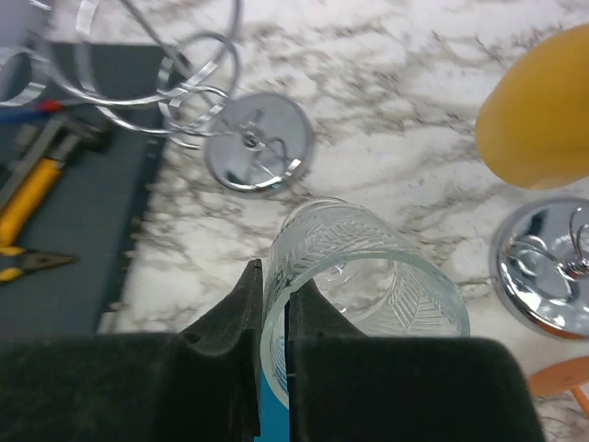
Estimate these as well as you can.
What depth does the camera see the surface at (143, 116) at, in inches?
19.1 in
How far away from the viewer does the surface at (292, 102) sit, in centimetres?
47.0 cm
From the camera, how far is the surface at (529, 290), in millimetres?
364 mm
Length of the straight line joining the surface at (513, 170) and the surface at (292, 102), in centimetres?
31.0 cm
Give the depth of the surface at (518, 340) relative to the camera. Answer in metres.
0.371 m
